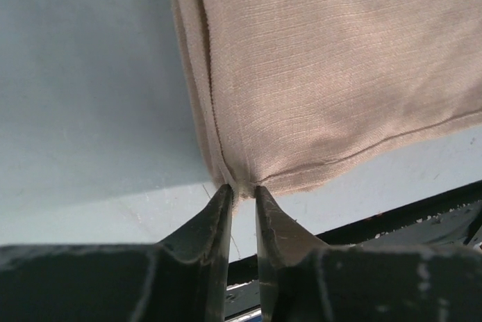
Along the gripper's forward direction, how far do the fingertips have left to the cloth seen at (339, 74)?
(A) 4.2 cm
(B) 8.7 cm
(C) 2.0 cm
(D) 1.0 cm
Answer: A
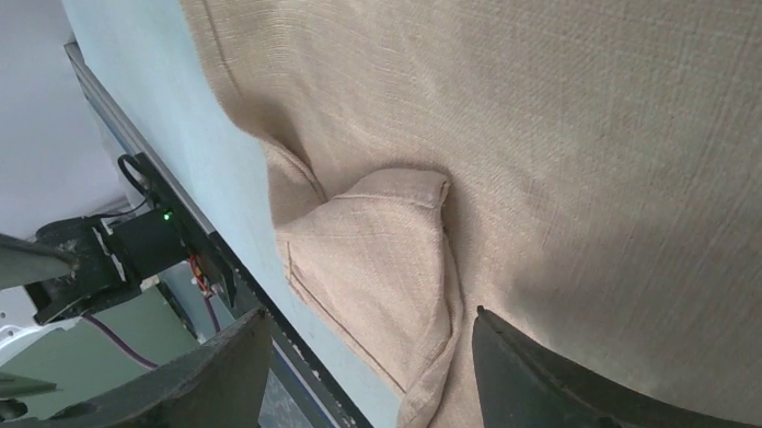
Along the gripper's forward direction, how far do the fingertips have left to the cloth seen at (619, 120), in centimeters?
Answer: 0.5 cm.
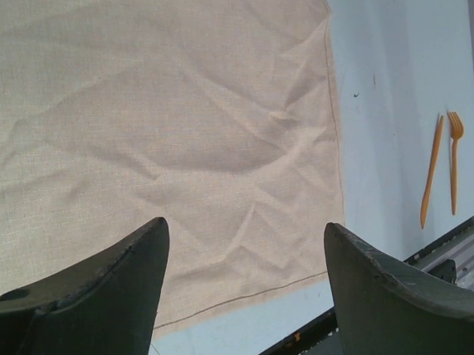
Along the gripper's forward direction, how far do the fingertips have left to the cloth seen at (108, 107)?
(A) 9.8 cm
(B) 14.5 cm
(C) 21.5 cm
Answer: B
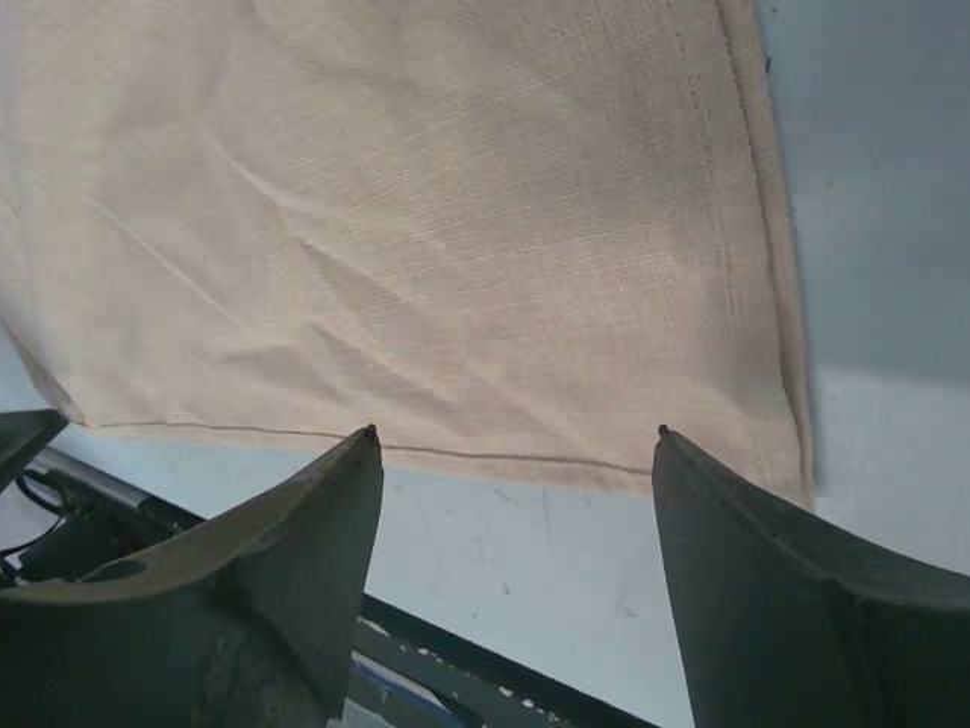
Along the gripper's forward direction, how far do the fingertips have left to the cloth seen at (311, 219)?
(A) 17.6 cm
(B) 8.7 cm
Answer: B
